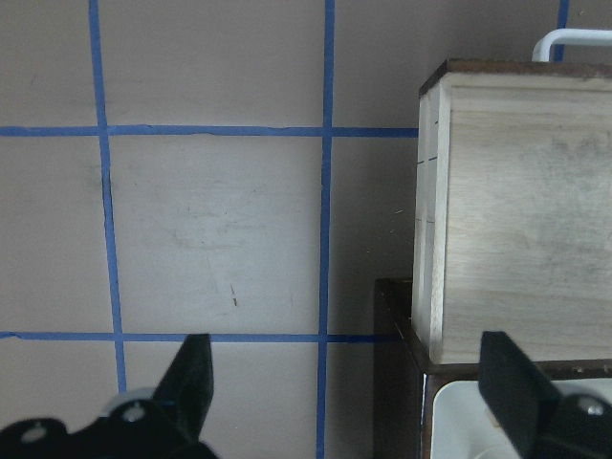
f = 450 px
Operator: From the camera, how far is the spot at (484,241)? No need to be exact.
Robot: Roughly 380mm.
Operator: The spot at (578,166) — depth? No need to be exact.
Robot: 377mm or so.
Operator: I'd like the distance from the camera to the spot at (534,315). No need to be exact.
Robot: Its depth is about 383mm.
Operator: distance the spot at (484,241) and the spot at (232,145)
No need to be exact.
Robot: Around 272mm, point to point.
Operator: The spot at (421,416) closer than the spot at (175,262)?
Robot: Yes.
